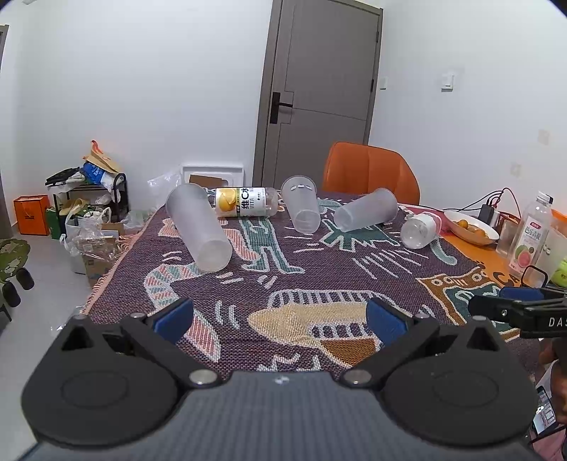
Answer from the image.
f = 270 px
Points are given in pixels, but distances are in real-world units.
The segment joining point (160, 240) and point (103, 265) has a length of 0.98 meters.
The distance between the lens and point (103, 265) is 1.11 meters.
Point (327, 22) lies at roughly 1.45 meters from the camera.
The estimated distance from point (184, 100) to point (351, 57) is 1.27 meters.
